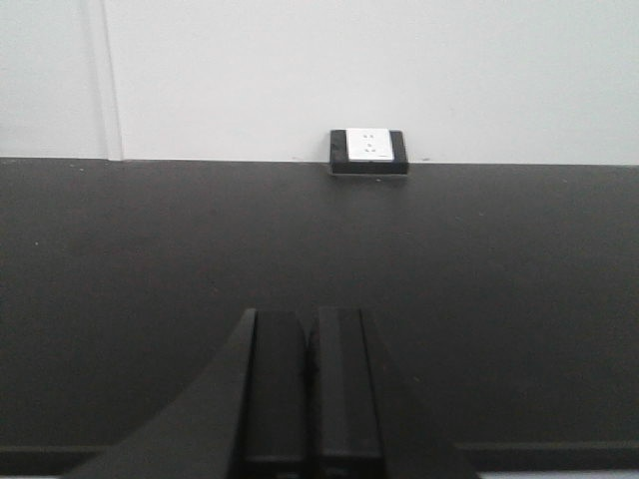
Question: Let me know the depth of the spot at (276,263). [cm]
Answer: Approx. 56.0 cm

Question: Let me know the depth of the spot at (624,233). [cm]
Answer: Approx. 67.8 cm

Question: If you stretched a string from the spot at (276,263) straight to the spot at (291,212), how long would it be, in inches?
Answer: Approx. 6.8 in

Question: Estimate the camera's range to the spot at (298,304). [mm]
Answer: Approx. 479 mm

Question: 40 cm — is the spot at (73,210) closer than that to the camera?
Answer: No

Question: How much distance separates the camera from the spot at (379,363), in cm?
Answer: Approx. 9.6 cm

